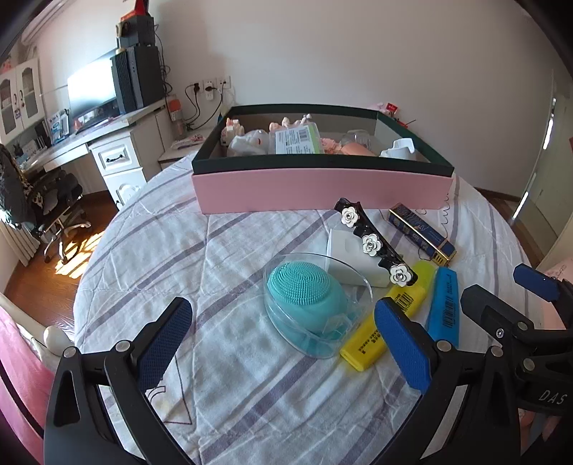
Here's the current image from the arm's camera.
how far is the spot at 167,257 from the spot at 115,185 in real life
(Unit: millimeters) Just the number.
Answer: 1100
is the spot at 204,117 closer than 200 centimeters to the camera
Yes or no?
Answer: yes
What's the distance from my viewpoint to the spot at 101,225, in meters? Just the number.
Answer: 1.274
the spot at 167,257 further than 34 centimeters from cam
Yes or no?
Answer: no
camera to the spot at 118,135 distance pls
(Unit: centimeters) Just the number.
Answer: 71.2
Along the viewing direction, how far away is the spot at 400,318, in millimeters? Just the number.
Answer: 82
